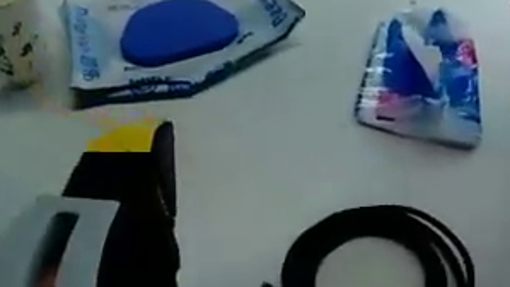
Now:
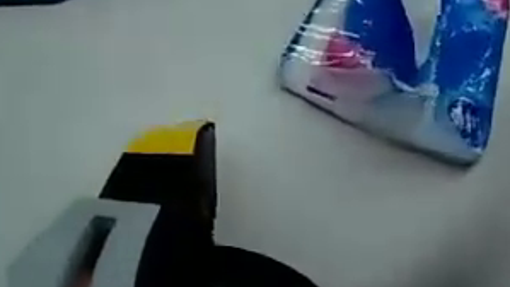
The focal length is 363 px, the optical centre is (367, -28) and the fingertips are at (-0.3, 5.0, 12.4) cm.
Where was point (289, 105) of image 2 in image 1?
[364, 131]
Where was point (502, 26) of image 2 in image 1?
[475, 73]
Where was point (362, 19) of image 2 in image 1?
[393, 79]
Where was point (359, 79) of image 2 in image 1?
[407, 105]
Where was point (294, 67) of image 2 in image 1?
[364, 111]
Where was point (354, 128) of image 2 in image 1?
[405, 138]
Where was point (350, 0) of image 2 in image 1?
[383, 71]
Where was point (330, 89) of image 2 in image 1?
[391, 114]
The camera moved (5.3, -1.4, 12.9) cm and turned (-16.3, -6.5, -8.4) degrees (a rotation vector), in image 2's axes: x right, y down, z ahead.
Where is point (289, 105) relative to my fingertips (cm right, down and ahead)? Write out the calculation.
In image 1: (364, 131)
Lens distortion: large, but it has little effect on this depth
Without the rotation = (364, 131) rotated by (16.3, 6.5, 8.4) degrees = (390, 20)
Shift in x = 390 - 289 = 101 px
Pixels from centre = 390 - 367 = 23 px
Depth = (focal length * move right - pixels from centre * move ahead) / shift = (363 * 5.3 - 23 * 12.9) / 101 = (1923.9 - 296.7) / 101 = 1627.2 / 101 = 16.1 cm
Right of the camera ~ -3.7 cm
Down from the camera ~ 6.2 cm
Offset = (right, down, depth) - fingertips = (-3.7, 6.2, 16.1) - (-0.3, 5.0, 12.4) = (-3.4, 1.2, 3.7) cm
Between the fingers? no
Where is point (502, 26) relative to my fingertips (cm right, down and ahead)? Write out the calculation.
In image 1: (475, 73)
Lens distortion: too large to triangulate
Estimated depth ~ 21.1 cm
Right of the camera ~ 8.3 cm
Down from the camera ~ 3.3 cm
Offset = (right, down, depth) - fingertips = (8.3, 3.3, 21.1) - (-0.3, 5.0, 12.4) = (8.6, -1.7, 8.7) cm
Between the fingers? no
